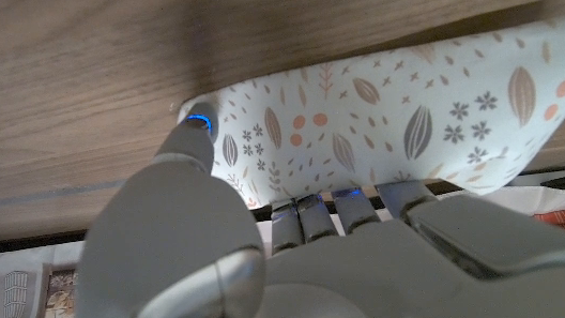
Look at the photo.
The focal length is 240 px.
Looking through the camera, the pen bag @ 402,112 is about 111mm away.
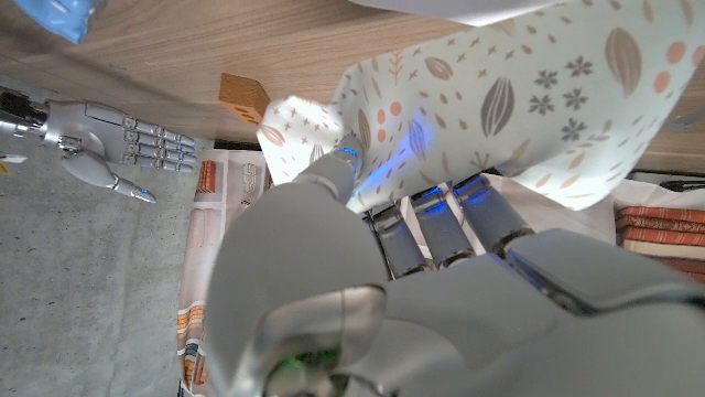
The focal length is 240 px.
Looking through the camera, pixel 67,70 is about 467mm away.
